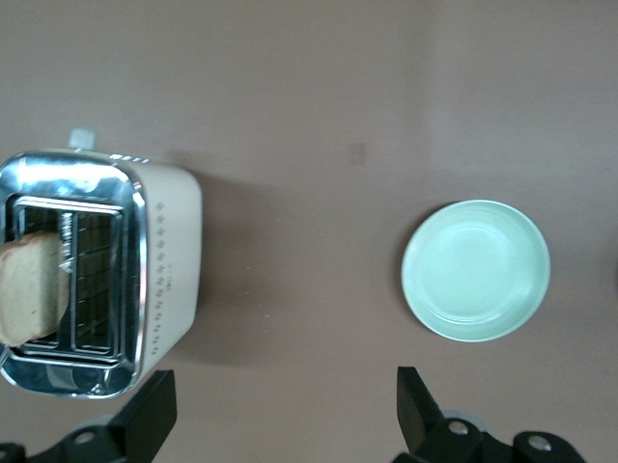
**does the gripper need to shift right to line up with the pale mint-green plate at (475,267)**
yes

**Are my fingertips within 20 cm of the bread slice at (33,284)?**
no

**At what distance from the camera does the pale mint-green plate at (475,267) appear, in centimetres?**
Seen from the camera, the pale mint-green plate at (475,267) lies at a depth of 52.1 cm.

